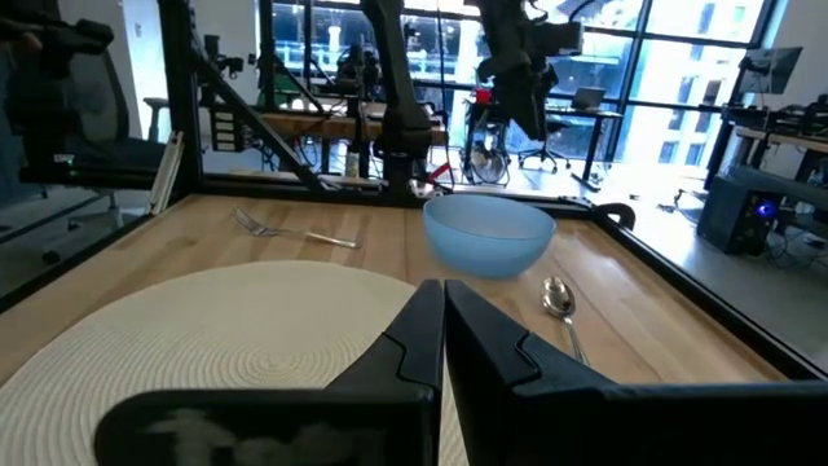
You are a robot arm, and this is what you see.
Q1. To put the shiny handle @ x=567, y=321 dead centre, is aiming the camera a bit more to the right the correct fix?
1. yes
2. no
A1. 1. yes

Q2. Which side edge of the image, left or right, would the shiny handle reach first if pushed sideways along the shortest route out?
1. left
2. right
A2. 2. right

